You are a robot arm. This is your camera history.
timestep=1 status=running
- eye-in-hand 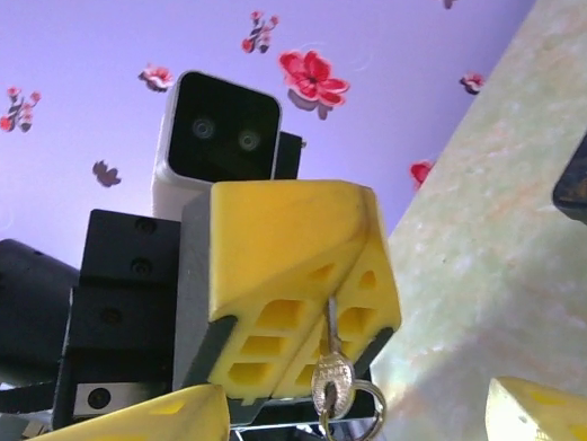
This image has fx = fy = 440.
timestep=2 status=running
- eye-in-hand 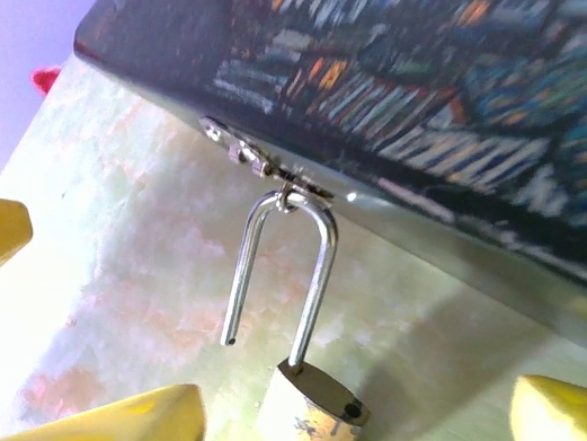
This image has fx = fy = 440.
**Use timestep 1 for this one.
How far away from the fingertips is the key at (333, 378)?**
0.7 cm

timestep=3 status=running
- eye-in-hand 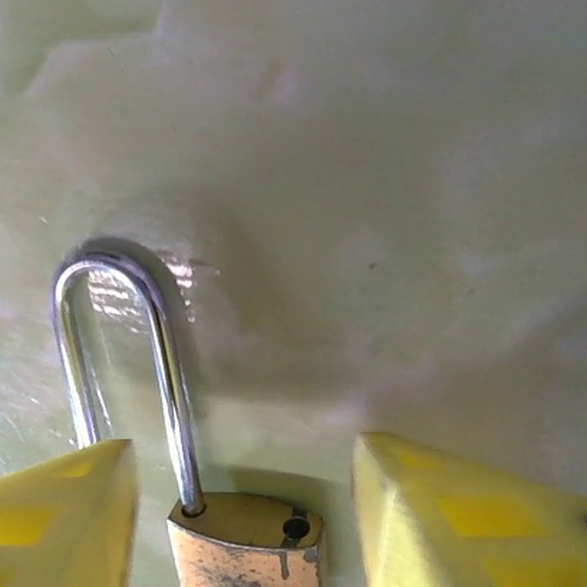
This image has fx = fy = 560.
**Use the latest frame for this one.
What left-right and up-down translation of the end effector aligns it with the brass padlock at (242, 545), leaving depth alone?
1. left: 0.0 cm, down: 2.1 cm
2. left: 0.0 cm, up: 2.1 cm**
1

